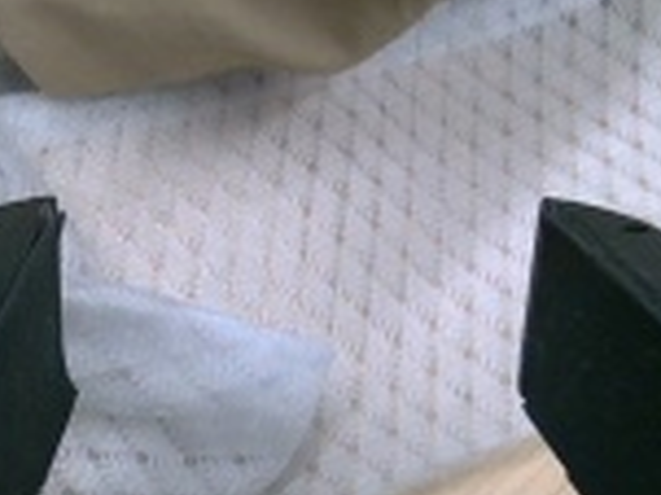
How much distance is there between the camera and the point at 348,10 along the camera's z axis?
0.455 feet

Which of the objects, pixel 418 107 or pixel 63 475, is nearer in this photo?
pixel 63 475

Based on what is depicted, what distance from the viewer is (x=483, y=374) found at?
0.505 ft

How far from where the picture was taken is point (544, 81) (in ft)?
0.60

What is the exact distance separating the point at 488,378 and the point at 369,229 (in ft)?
0.10

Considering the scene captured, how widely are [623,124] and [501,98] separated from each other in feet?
0.08

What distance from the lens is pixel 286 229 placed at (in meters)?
0.16

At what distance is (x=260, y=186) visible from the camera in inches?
6.36

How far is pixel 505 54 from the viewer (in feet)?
0.60

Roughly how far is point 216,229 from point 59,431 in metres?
0.07

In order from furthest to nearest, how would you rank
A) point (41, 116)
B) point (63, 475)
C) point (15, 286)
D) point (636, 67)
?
point (636, 67) → point (41, 116) → point (63, 475) → point (15, 286)

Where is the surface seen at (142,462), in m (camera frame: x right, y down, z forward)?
(-0.027, 0.031, 0.135)

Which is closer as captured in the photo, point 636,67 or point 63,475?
point 63,475

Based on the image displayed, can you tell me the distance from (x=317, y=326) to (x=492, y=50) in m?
0.07

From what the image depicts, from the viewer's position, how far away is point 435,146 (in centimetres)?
17.2

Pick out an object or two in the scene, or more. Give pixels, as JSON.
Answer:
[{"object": "mesh bag", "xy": [531, 159]}]

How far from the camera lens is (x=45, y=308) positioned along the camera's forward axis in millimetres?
90

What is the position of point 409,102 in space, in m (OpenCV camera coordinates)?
(0.014, -0.026, 0.175)
